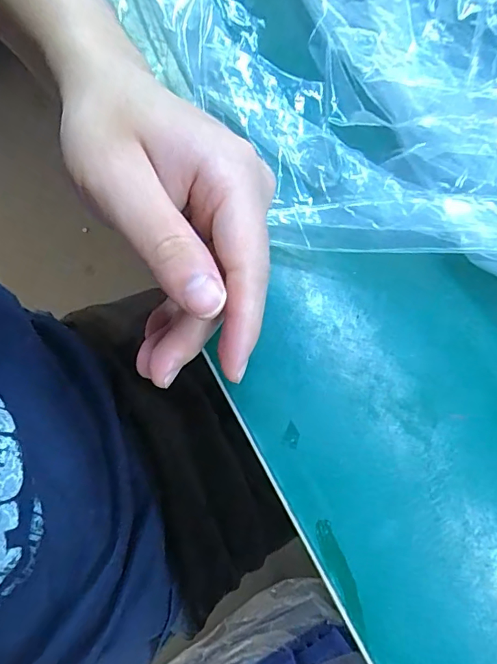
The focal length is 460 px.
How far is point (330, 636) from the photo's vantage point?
2.051 ft

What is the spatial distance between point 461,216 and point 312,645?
651 mm

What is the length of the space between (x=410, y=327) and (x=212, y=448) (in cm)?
30.0

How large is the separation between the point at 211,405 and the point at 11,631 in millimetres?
250

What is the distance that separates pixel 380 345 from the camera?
0.727 feet

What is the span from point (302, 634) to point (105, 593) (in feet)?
1.36

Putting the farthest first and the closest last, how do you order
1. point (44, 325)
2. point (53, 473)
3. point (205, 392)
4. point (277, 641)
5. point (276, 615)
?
point (276, 615), point (277, 641), point (205, 392), point (44, 325), point (53, 473)

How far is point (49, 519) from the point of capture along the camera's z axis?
1.128 feet

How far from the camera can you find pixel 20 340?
38.8 centimetres

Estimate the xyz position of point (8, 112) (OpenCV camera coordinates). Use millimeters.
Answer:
(-575, -523, 1152)

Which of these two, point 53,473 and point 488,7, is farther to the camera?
point 53,473

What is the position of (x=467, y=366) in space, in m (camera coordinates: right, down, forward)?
(0.105, 0.017, 0.214)

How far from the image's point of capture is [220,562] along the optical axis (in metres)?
0.46

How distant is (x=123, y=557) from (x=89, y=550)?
0.117ft

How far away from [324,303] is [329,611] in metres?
0.65

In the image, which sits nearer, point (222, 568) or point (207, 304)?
point (207, 304)

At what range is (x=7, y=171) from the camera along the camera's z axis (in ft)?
4.04

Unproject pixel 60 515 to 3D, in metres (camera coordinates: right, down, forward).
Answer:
(-0.144, 0.142, 0.350)

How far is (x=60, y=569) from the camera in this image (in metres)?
0.34

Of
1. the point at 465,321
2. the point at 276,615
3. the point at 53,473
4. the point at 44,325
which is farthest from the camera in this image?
the point at 276,615

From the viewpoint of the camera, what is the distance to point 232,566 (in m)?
0.47

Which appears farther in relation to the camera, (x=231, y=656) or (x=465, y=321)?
(x=231, y=656)

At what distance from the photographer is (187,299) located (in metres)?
0.16
